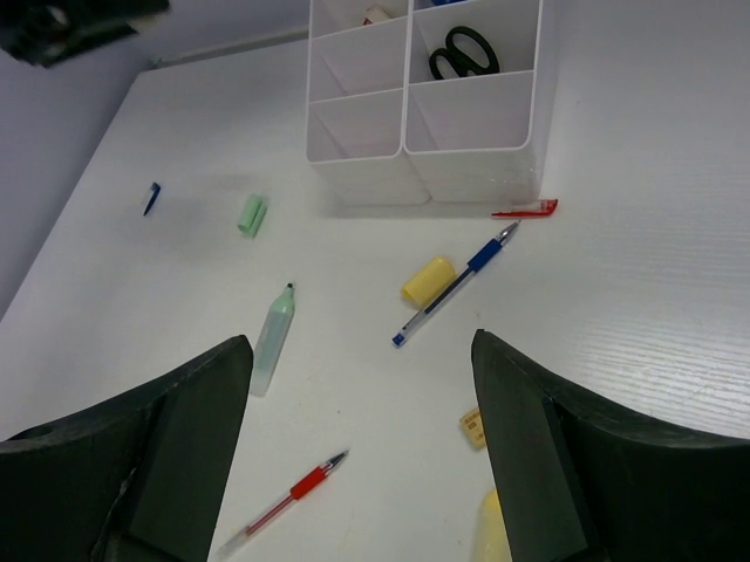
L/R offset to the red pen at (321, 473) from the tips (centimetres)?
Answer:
left by 3.6
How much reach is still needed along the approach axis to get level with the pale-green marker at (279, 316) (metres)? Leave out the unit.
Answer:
0.165
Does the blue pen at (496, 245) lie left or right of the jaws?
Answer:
right
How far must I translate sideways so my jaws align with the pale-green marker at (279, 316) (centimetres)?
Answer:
left by 8.2
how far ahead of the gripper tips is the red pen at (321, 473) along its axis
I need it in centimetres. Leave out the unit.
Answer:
3.2
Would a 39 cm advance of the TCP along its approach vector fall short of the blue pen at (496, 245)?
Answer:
No
